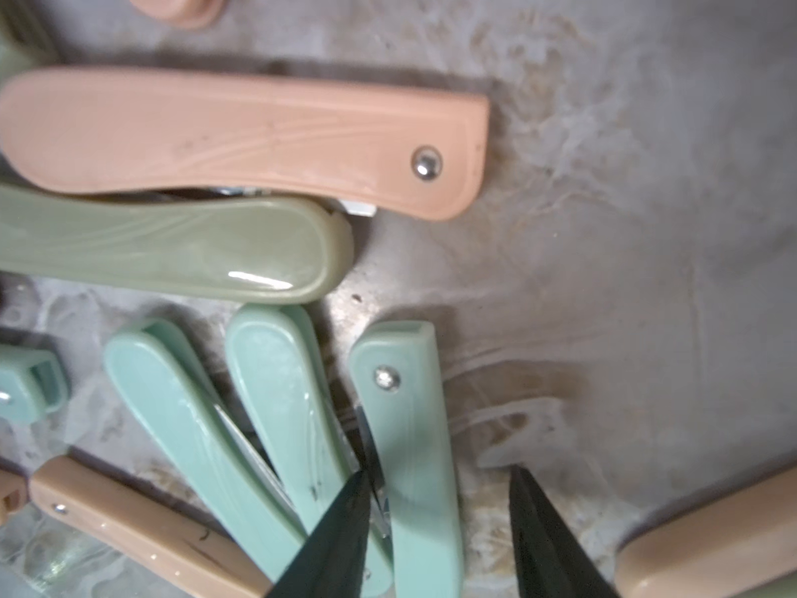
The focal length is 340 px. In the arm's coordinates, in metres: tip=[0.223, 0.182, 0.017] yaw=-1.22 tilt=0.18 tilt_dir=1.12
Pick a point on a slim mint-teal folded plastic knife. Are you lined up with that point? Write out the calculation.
Slim mint-teal folded plastic knife: pixel (410, 414)
Going straight down, the gripper lands at: (442, 488)
Error right in the picture ≈ -0.007 m
Error up in the picture ≈ 0.026 m
Picture right, in the arm's axes = (cos(yaw), sin(yaw)) = (cos(-1.22), sin(-1.22)) = (0.344, -0.939)
Picture up, in the arm's axes = (-sin(yaw), cos(yaw)) = (0.939, 0.344)
Move = error right × picture right + error up × picture up = -0.007 × (0.344, -0.939) + 0.026 × (0.939, 0.344) = (0.022, 0.016) m
Goal = tip + move = (0.223, 0.182) + (0.022, 0.016) = (0.245, 0.198) m
Length of the move = √(0.022² + 0.016²) = 0.027 m
Lined up (within 0.02 m)? 0.027 ≥ 0.02, so no
